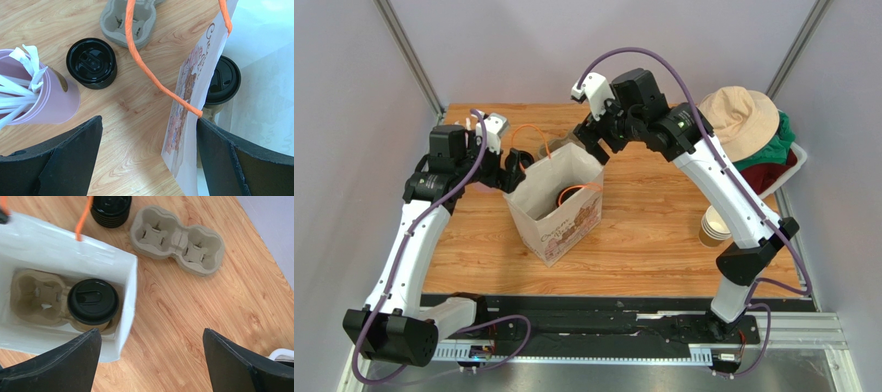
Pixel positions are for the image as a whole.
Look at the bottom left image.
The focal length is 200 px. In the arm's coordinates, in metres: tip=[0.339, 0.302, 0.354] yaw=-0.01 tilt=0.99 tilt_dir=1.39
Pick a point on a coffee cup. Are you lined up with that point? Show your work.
Coffee cup: at (93, 301)
Going straight down, the gripper lands at: (119, 329)
Error right in the picture ≈ -0.052 m
Error up in the picture ≈ 0.047 m
Picture right, in the arm's axes = (cos(yaw), sin(yaw)) = (cos(-0.01), sin(-0.01)) = (1.000, -0.010)
Picture up, in the arm's axes = (-sin(yaw), cos(yaw)) = (0.010, 1.000)
Move = error right × picture right + error up × picture up = -0.052 × (1.000, -0.010) + 0.047 × (0.010, 1.000) = (-0.052, 0.048) m
Target = tip + move = (0.339, 0.302) + (-0.052, 0.048) = (0.287, 0.350) m
Distance to move = √((-0.052)² + 0.048²) = 0.071 m
Lined up (within 0.02 m)? 0.071 ≥ 0.02, so no
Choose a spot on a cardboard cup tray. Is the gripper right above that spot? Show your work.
Cardboard cup tray: at (38, 296)
Going straight down, the gripper lands at: (119, 329)
Error right in the picture ≈ -0.158 m
Error up in the picture ≈ 0.063 m
Picture right, in the arm's axes = (cos(yaw), sin(yaw)) = (cos(-0.01), sin(-0.01)) = (1.000, -0.010)
Picture up, in the arm's axes = (-sin(yaw), cos(yaw)) = (0.010, 1.000)
Move = error right × picture right + error up × picture up = -0.158 × (1.000, -0.010) + 0.063 × (0.010, 1.000) = (-0.157, 0.065) m
Target = tip + move = (0.339, 0.302) + (-0.157, 0.065) = (0.182, 0.367) m
Distance to move = √((-0.157)² + 0.065²) = 0.170 m
Lined up (within 0.02 m)? 0.170 ≥ 0.02, so no
